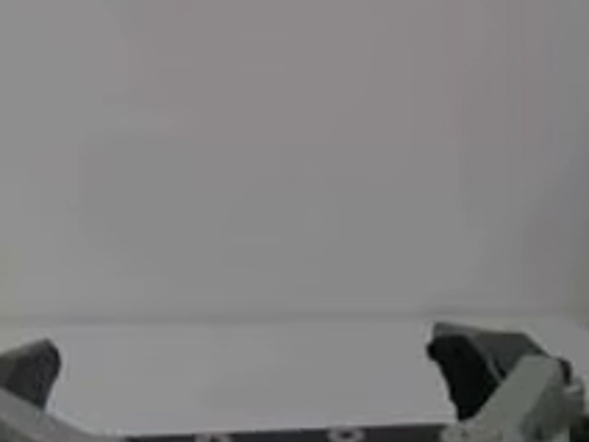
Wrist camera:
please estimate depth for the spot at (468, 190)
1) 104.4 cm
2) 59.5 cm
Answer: 2
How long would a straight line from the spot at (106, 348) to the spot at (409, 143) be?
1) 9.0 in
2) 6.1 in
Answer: 1
